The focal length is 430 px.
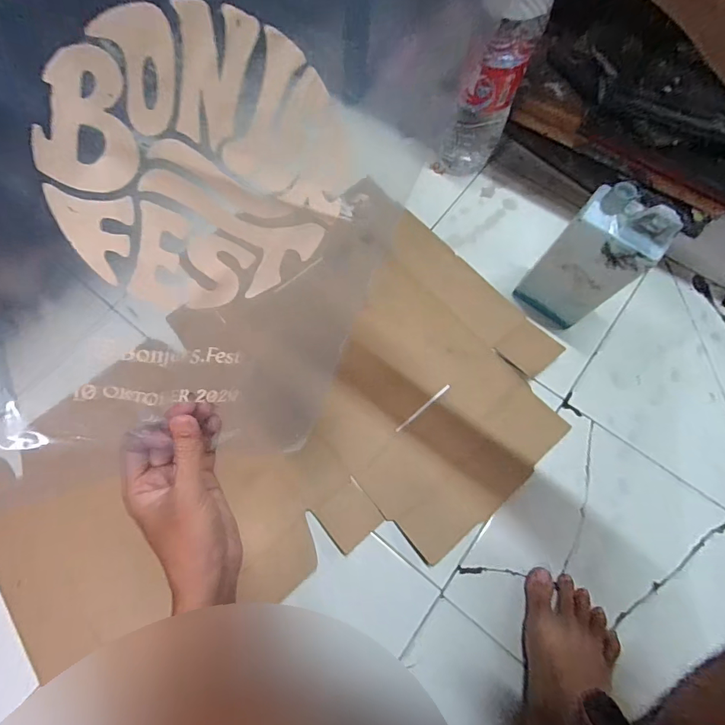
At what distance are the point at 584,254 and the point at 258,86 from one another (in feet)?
1.465

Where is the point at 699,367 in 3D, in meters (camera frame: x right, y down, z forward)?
(0.470, 0.004, 0.660)

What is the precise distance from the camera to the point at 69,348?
0.609 metres

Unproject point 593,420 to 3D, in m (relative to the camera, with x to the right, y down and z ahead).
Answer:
(0.308, 0.076, 0.623)

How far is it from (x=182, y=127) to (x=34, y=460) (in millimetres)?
560

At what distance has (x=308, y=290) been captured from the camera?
0.654 m

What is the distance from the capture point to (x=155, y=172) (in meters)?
0.220

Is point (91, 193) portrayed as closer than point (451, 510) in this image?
Yes

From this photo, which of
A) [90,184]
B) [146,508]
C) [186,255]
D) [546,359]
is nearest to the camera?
[90,184]

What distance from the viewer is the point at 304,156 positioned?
24.5cm

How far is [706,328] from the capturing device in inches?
26.64

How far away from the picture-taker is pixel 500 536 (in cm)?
56.7

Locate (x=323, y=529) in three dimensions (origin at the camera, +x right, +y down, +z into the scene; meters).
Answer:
(-0.052, 0.207, 0.551)

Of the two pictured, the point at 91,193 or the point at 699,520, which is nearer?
the point at 91,193

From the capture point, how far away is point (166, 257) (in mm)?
243

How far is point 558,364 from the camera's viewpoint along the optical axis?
638 mm

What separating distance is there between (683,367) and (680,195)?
27.4cm

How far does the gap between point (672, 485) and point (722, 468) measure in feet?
0.244

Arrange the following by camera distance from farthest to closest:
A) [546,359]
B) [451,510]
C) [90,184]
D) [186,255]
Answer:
[546,359] > [451,510] > [186,255] > [90,184]

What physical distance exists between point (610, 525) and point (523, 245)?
41.2 cm

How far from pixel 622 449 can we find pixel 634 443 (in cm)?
2.2

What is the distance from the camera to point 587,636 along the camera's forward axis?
52.2cm

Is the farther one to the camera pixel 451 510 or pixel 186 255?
pixel 451 510
